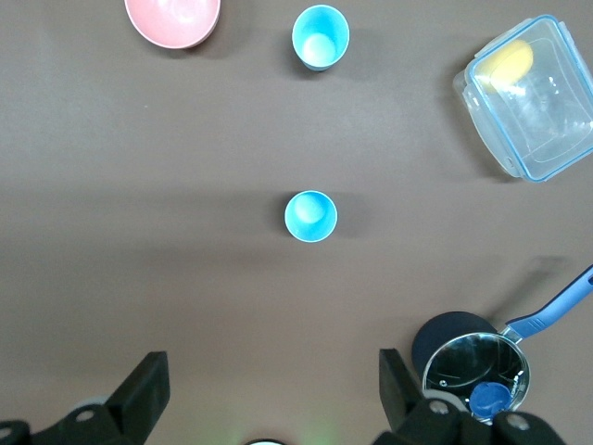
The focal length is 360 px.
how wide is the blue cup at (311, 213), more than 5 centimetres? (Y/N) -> Y.
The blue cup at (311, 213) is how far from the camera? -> 60.2 centimetres.
